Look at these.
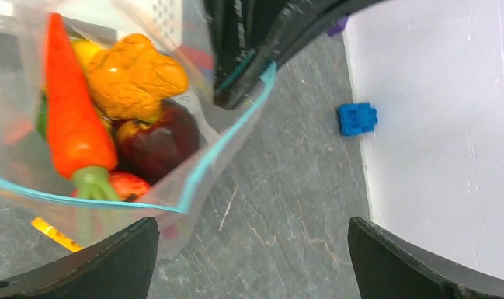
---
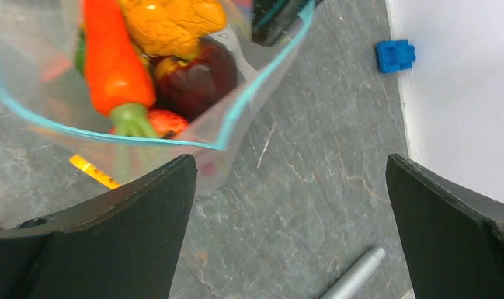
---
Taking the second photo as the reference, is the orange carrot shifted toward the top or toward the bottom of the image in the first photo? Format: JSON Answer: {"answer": "toward the bottom"}
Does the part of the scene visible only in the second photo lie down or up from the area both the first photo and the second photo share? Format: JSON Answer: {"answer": "down"}
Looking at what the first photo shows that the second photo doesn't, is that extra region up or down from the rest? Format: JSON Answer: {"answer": "up"}
